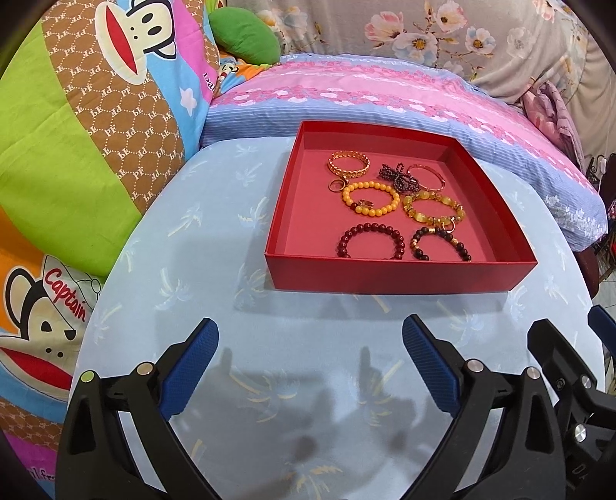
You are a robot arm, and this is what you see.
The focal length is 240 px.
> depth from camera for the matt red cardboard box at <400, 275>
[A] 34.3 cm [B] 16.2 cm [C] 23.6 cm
[B] 16.2 cm
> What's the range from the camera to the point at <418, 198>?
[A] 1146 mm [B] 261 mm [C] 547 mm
[B] 261 mm
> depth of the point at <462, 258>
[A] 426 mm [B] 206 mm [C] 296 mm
[B] 206 mm
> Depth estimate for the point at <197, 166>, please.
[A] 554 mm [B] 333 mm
[B] 333 mm
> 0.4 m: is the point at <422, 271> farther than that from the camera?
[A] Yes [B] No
[B] No
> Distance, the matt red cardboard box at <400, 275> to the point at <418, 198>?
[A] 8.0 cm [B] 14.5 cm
[B] 14.5 cm
